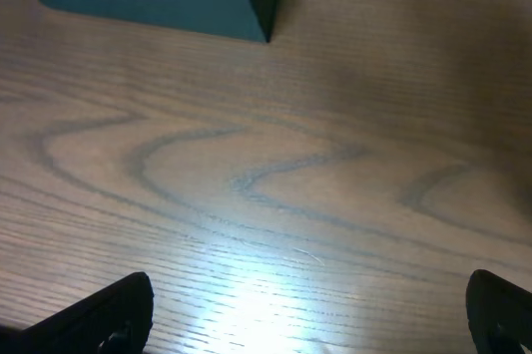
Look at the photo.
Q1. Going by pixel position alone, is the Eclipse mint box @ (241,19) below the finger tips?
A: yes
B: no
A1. B

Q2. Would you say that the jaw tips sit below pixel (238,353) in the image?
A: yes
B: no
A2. B

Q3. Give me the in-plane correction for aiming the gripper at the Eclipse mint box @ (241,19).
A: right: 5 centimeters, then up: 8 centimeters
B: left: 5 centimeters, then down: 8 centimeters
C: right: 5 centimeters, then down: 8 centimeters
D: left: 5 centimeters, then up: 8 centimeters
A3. D

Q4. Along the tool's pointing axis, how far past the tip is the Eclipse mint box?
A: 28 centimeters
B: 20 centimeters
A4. B

